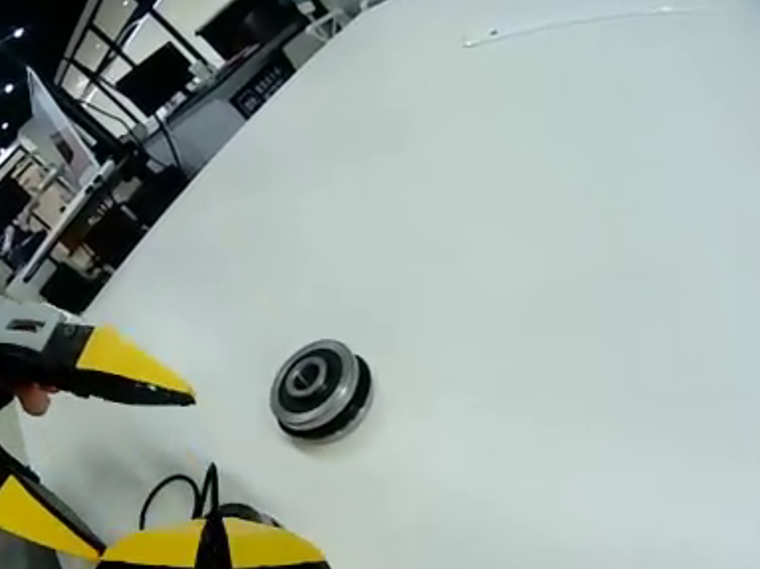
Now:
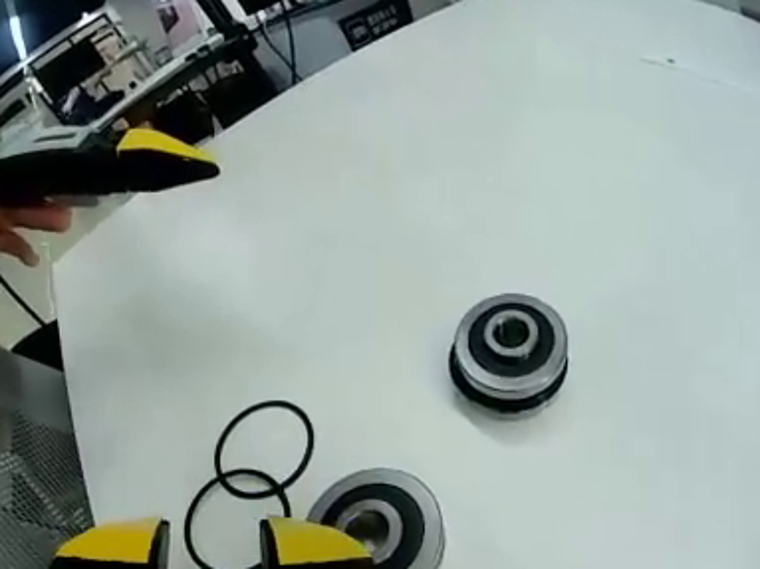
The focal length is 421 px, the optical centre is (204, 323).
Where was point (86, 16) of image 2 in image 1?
[3, 152]
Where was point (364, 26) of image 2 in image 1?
[254, 97]
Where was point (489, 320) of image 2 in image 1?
[290, 374]
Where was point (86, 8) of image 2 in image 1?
[1, 145]
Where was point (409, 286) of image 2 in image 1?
[257, 358]
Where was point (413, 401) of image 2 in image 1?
[261, 449]
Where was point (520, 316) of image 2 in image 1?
[314, 360]
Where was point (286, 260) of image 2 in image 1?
[175, 363]
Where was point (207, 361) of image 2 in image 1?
[128, 459]
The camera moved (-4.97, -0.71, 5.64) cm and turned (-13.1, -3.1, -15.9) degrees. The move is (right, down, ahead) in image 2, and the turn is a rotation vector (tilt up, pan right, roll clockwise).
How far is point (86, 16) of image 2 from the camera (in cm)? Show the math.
Match in image 1: (3, 152)
Lens distortion: too large to triangulate
Depth ≈ 392.2 cm
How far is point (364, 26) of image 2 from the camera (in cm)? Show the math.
Match in image 1: (254, 97)
Lens distortion: too large to triangulate
Depth ≈ 157.0 cm
